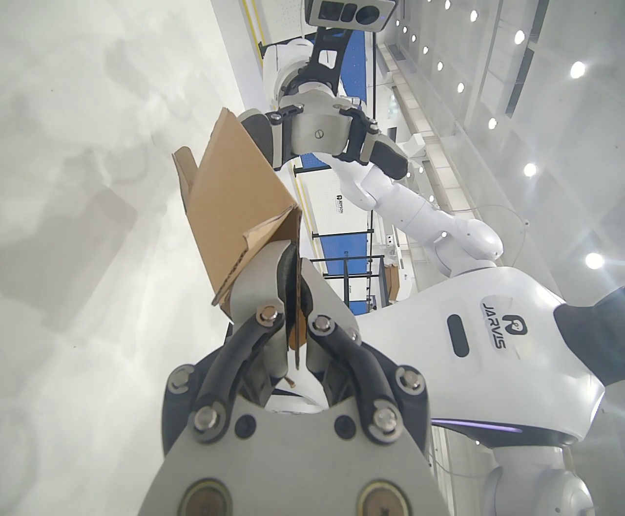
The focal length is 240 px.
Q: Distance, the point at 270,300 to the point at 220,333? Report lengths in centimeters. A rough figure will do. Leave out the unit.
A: 37
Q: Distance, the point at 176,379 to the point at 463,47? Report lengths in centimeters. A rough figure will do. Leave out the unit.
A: 689
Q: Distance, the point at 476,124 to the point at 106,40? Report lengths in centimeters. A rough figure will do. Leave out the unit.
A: 620
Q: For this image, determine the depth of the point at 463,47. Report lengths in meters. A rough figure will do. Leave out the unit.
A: 4.27
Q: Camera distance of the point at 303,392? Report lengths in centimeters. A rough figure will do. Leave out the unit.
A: 49
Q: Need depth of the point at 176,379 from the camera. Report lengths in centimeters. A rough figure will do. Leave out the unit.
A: 7
